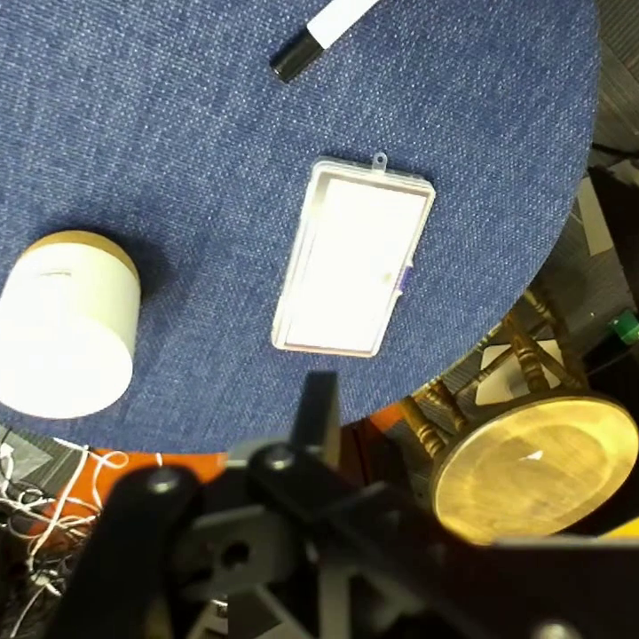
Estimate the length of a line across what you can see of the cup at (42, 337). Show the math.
Physical size ≈ 12.8 cm
Edges: (25, 412), (69, 231)
Apparent size = √((69 - 25)² + (412 - 231)²) = 186 px
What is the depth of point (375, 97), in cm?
46.8
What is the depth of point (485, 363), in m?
1.566
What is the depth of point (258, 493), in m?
0.109
